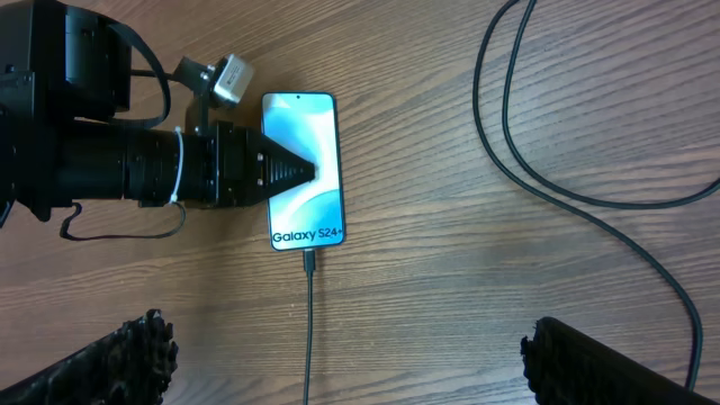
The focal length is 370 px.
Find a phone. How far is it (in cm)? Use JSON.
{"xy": [306, 209], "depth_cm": 37.5}
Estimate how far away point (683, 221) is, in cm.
28.3
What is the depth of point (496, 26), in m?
0.33
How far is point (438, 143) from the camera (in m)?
0.35
